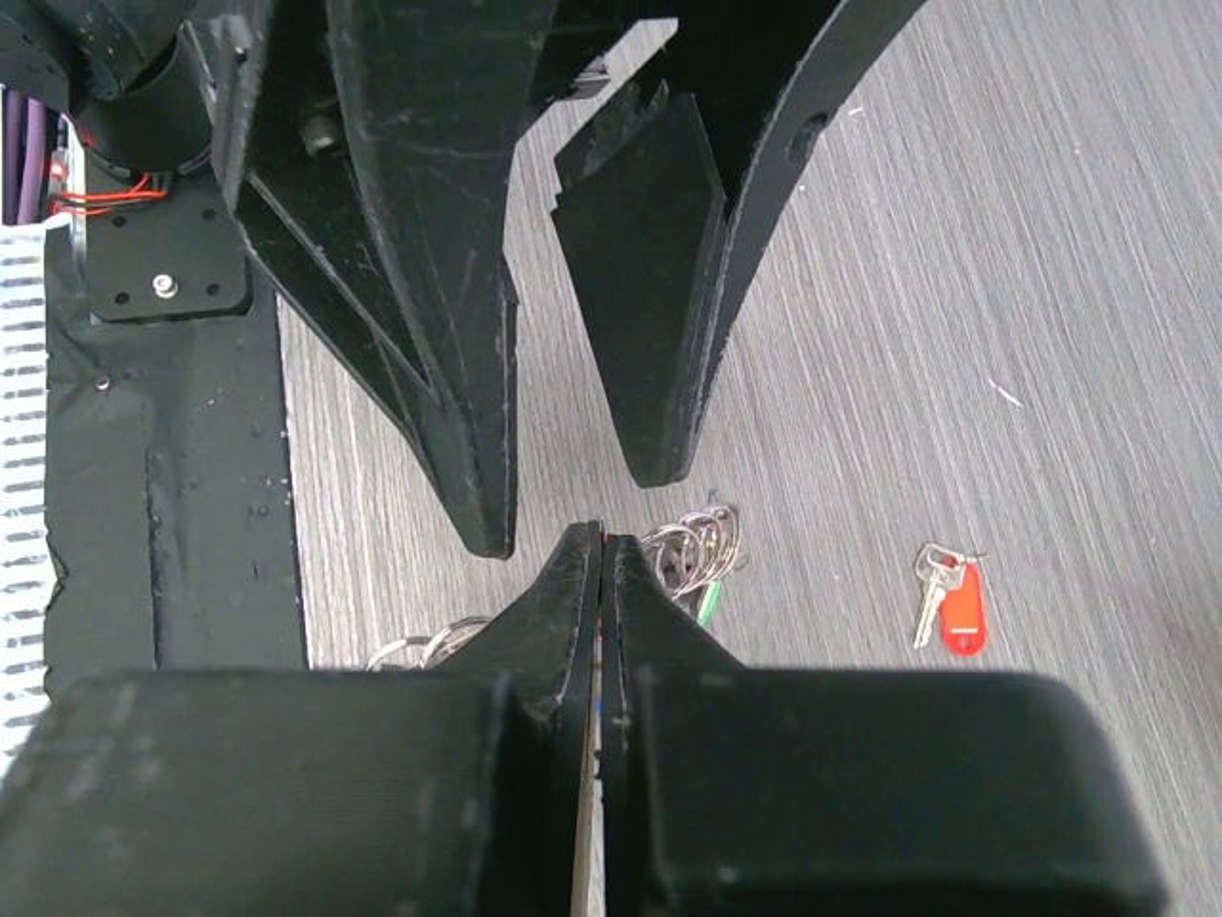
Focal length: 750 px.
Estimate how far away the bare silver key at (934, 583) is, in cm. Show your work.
True span ≈ 4.4 cm
Edges: (916, 627), (948, 549)
Span in the image = √((948 - 916)² + (627 - 549)²) = 84 px
Distance from the camera = focal length × true span / span in the image = 750 × 4.4 / 84 = 39.3 cm
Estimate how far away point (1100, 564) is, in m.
0.39
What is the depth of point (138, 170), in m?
0.35
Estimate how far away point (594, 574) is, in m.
0.12
